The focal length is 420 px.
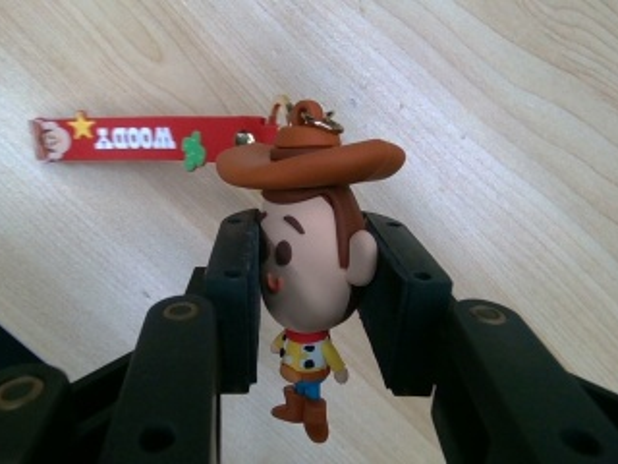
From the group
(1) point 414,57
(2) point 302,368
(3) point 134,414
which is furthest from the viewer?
(1) point 414,57

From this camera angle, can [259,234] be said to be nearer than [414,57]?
Yes

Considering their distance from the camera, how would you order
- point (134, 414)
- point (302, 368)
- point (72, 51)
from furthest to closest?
point (72, 51), point (302, 368), point (134, 414)

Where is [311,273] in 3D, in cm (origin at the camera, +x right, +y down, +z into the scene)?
(0.0, 0.9, 9.2)

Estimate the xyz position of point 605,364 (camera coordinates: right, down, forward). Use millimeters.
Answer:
(151, 68, 226)

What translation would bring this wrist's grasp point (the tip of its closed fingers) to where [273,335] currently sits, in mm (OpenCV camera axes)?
(-17, 40, 84)

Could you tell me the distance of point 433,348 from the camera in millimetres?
81

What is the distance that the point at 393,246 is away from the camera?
9.1cm

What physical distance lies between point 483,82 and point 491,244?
0.076 m

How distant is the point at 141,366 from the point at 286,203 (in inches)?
1.88

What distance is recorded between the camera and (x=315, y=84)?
18.9 centimetres

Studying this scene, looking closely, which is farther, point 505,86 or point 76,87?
point 505,86

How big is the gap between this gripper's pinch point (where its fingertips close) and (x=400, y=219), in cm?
9.9

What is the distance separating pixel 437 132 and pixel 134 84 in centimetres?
13.8

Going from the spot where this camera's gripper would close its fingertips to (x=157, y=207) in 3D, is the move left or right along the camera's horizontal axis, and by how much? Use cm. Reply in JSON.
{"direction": "left", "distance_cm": 6.7}

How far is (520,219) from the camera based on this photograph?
0.691 feet

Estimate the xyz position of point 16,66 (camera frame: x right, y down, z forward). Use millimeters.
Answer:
(-124, -70, 167)

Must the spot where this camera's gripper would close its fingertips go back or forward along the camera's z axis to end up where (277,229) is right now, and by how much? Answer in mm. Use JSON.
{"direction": "back", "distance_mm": 18}

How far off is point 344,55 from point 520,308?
149 mm

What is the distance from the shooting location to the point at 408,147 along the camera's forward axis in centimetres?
19.8

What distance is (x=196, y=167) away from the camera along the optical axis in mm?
167

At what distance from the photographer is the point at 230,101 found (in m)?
0.183

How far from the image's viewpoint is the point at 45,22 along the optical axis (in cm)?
16.8

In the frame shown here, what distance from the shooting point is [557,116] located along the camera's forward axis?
20.9cm

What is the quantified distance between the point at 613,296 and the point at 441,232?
97 millimetres

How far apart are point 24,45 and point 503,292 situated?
0.804 ft

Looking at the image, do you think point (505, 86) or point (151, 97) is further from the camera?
point (505, 86)
